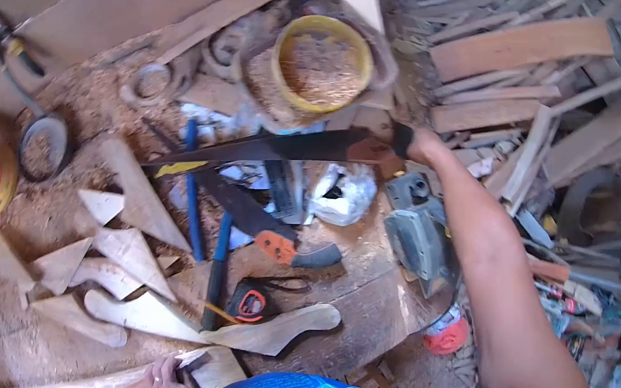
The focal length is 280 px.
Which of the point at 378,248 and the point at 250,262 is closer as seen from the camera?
the point at 250,262

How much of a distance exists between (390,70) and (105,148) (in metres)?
0.542

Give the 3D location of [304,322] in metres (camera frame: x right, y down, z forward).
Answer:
(-0.010, 0.237, 0.469)

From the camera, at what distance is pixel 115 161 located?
397 millimetres

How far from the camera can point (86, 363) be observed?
1.173 feet

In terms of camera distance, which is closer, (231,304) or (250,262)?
(231,304)

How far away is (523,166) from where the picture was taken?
1.219 meters

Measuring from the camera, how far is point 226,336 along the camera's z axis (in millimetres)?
431

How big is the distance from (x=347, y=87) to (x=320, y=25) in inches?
4.85

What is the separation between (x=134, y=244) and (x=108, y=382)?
0.322 metres

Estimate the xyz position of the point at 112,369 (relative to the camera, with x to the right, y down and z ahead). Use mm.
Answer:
(-414, 367, 378)

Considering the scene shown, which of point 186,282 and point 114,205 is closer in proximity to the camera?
point 114,205

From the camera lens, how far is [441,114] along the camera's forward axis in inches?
54.57

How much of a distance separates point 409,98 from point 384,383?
5.227ft

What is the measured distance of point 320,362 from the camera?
1.632 ft

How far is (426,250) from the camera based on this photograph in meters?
0.482

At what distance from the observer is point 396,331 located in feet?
1.812

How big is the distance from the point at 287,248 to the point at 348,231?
0.131 metres

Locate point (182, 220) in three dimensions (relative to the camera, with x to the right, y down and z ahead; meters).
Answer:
(-0.230, 0.046, 0.457)

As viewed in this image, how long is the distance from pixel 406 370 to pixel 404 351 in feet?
0.658

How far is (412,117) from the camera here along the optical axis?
145.1 centimetres
